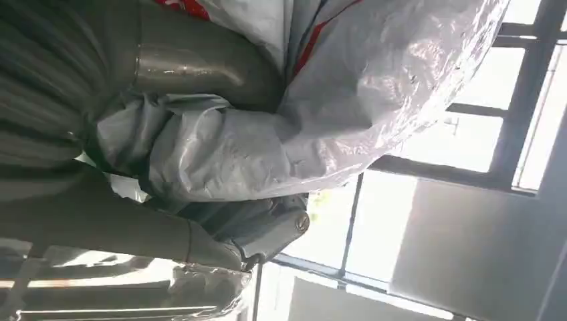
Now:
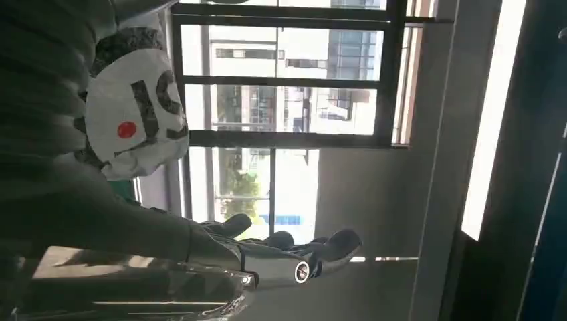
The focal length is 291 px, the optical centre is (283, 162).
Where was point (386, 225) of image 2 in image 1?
[487, 283]
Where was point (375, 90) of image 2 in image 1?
[500, 119]
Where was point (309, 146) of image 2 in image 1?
[403, 173]
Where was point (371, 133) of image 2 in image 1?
[486, 170]
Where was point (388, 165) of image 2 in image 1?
[501, 212]
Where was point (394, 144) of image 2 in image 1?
[514, 187]
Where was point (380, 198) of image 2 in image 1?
[484, 249]
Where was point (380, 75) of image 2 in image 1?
[511, 103]
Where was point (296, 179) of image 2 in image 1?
[382, 207]
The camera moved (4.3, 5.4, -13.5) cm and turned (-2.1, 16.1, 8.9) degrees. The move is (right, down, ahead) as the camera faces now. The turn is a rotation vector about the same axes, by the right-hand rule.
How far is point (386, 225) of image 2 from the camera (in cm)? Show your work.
In image 1: (487, 283)
Lens distortion: small
Without the rotation = (487, 283) rotated by (2.1, -16.1, -8.9) degrees = (394, 233)
Disparity in x = 394 - 386 = 8 px, too small to triangulate
Estimated depth ≈ 275.6 cm
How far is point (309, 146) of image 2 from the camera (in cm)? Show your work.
In image 1: (403, 173)
Lens distortion: small
Without the rotation = (403, 173) rotated by (2.1, -16.1, -8.9) degrees = (315, 151)
Disparity in x = 315 - 309 = 6 px, too small to triangulate
Estimated depth ≈ 260.1 cm
